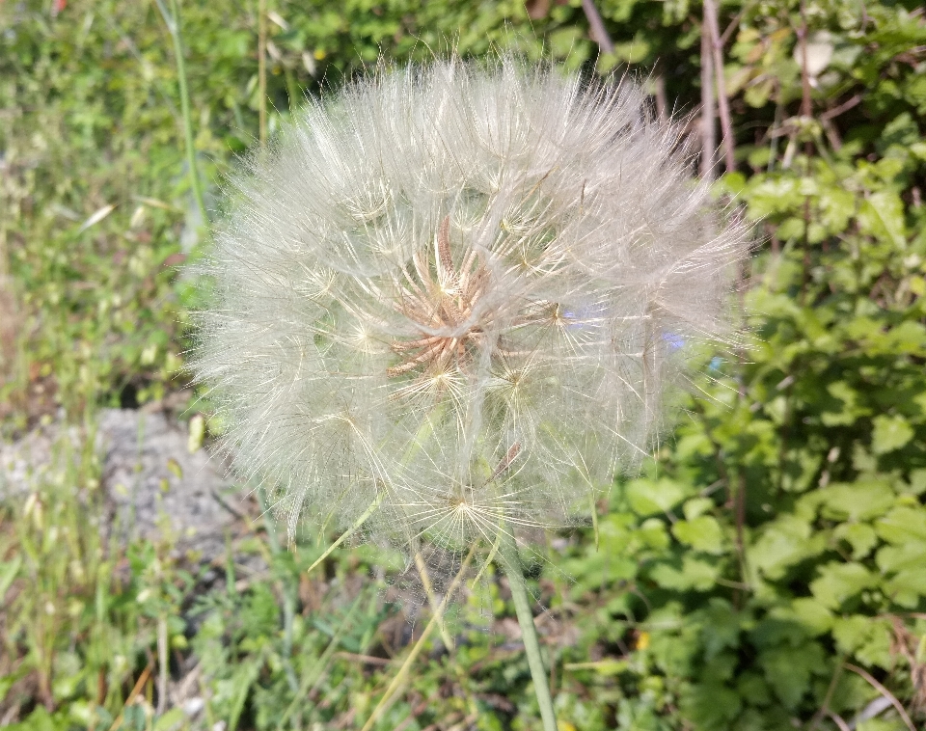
Query: Camera distance of the white fluffy seed at pixel (460, 298)?
A. 15.4cm B. 23.0cm
Result: A
Query: Can the hand, opened 4.1cm, get around the white fluffy seed at pixel (460, 298)?
A. Yes B. No
Result: B
